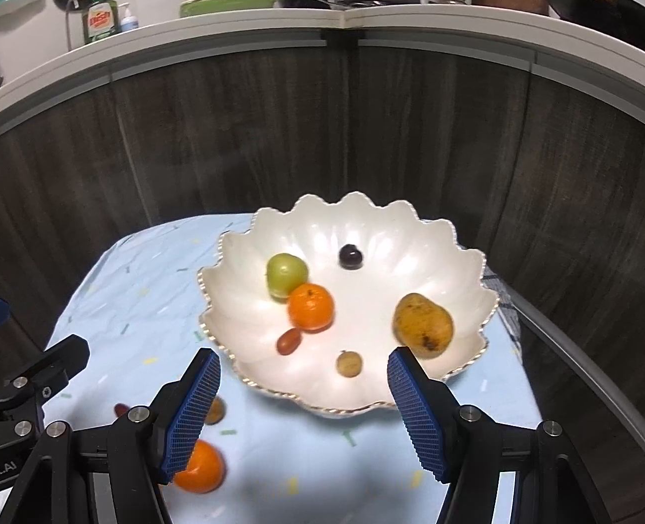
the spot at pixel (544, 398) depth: 15.1 inches
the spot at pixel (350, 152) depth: 26.1 inches
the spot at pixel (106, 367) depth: 10.2 inches
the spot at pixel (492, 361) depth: 10.5 inches
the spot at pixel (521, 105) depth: 11.5 inches
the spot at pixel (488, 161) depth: 14.8 inches
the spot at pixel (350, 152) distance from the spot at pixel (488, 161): 13.8 inches
